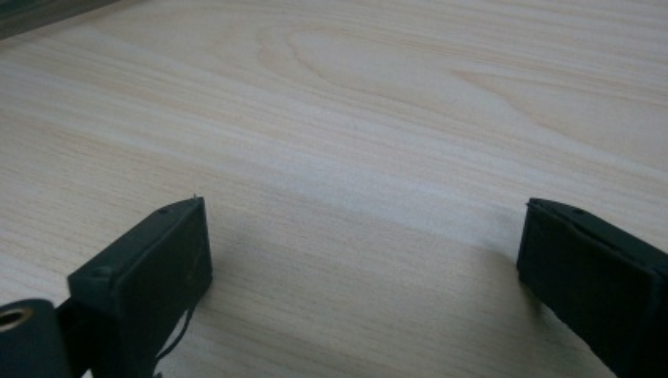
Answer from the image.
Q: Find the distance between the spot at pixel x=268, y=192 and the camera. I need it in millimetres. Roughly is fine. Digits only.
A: 113
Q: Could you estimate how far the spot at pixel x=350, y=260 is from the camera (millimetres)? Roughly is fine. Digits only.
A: 102
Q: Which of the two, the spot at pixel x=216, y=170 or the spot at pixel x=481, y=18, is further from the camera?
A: spot at pixel x=481, y=18
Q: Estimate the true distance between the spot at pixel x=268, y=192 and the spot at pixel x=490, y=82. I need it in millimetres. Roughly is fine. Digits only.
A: 97
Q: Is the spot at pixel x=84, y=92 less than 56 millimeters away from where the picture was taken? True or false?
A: false
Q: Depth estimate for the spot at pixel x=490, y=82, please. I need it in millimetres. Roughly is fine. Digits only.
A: 135
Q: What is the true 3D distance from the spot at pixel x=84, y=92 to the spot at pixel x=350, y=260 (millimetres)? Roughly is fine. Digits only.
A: 124
